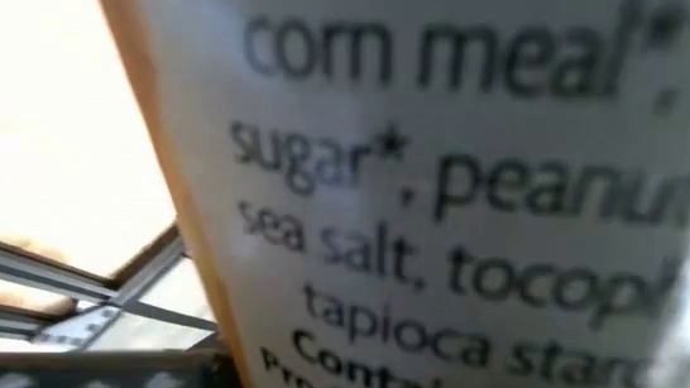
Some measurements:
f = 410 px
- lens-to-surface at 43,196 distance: 379 mm
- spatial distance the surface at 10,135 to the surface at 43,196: 76 mm
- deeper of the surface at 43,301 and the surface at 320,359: The surface at 43,301
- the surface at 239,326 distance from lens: 45 mm
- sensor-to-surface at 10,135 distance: 321 mm
